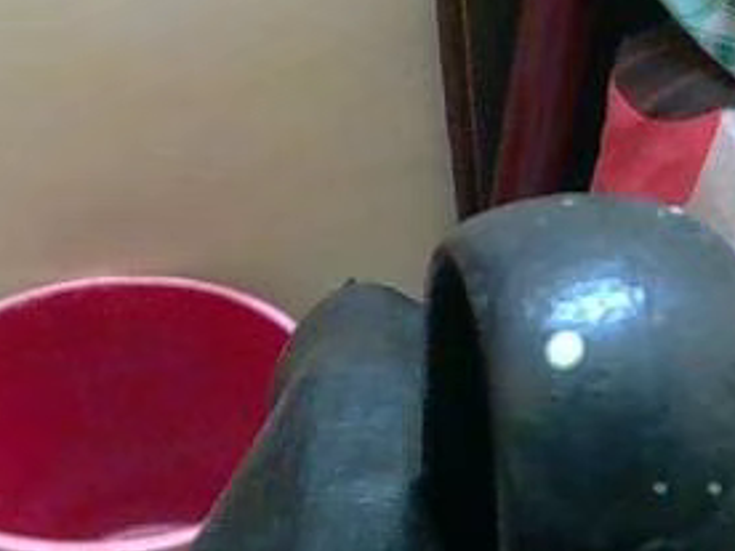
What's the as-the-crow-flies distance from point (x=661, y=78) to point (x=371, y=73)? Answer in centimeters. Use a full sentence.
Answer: The distance separating point (x=661, y=78) and point (x=371, y=73) is roughly 25.2 cm.
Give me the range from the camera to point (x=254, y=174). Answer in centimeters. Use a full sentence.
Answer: The z-distance from the camera to point (x=254, y=174) is 81.4 cm.
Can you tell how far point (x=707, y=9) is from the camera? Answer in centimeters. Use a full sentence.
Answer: From the viewpoint of this photo, point (x=707, y=9) is 54.1 cm away.
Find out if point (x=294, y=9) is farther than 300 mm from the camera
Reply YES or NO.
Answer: YES.
